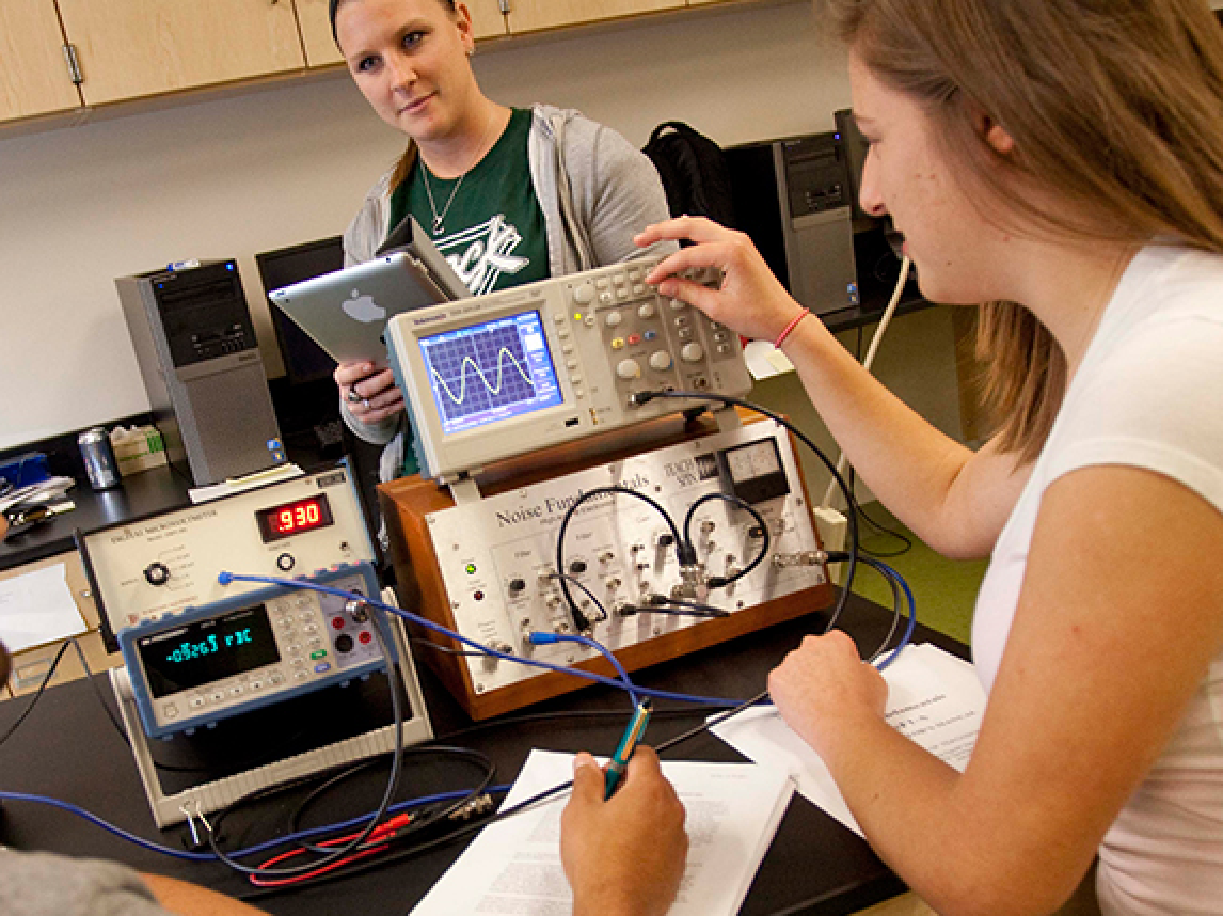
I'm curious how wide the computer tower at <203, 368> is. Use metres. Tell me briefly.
My estimate is 0.21 meters.
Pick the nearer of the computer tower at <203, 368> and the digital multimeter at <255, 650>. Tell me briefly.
The digital multimeter, I think.
